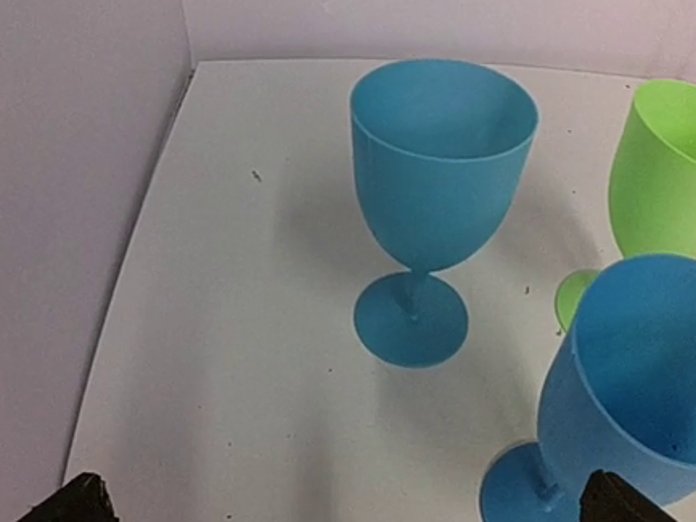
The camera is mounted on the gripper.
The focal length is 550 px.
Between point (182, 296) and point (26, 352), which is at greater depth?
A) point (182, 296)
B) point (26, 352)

A

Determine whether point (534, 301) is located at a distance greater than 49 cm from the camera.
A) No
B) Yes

A

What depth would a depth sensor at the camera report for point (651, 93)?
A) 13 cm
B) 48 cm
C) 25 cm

C

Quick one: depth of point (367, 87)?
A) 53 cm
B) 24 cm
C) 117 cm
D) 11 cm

B

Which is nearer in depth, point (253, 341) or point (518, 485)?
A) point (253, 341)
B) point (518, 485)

B

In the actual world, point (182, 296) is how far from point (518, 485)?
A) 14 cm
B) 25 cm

B

